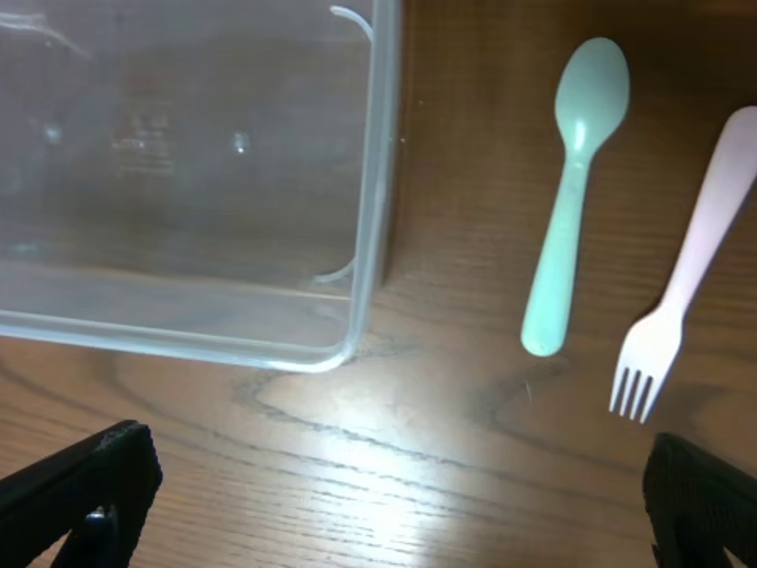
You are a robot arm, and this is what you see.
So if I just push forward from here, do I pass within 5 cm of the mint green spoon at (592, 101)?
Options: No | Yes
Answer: No
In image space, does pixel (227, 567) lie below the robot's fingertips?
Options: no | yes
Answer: yes
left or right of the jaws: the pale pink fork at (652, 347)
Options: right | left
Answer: right
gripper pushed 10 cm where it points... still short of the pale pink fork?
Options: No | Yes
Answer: Yes
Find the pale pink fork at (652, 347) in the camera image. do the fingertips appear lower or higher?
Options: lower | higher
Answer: lower
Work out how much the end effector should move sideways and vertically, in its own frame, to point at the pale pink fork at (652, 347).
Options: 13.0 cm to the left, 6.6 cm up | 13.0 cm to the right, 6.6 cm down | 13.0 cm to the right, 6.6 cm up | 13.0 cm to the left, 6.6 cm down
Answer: 13.0 cm to the right, 6.6 cm down
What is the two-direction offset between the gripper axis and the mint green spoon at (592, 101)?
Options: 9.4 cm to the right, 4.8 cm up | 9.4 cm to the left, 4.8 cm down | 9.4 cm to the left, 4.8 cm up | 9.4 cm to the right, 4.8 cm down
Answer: 9.4 cm to the right, 4.8 cm up
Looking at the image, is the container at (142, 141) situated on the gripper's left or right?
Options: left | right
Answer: left
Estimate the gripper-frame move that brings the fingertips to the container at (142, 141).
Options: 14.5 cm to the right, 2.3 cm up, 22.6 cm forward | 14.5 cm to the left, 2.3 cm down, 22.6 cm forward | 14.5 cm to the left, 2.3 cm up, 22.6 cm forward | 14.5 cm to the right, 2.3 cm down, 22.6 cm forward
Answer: 14.5 cm to the left, 2.3 cm up, 22.6 cm forward
